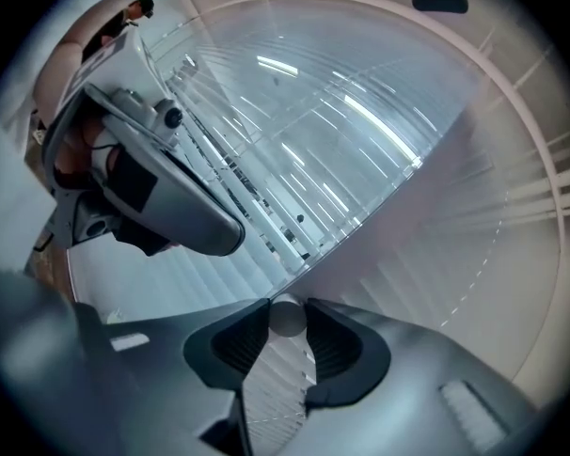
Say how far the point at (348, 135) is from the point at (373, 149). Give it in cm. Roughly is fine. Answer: 4
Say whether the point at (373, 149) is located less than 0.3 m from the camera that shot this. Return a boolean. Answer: True
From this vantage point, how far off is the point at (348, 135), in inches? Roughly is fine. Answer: 6
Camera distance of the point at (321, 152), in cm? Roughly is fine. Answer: 16
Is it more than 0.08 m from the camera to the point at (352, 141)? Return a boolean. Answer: True
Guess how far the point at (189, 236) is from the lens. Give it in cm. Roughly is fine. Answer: 8
